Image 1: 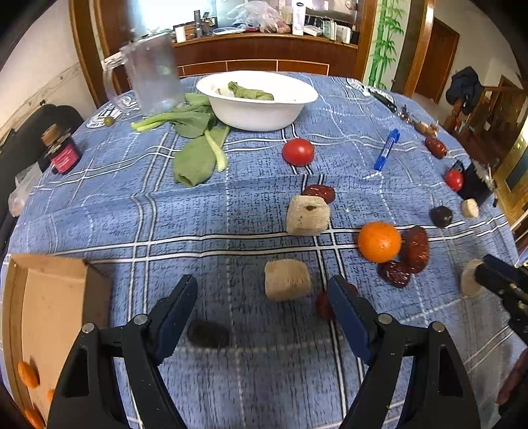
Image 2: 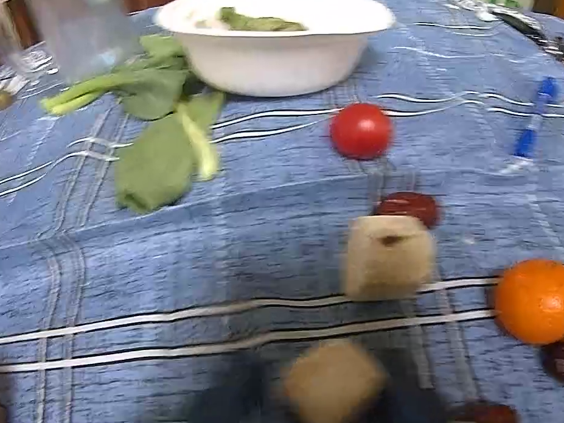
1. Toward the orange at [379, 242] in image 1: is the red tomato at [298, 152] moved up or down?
down
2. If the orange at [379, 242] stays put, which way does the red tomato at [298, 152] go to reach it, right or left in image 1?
right
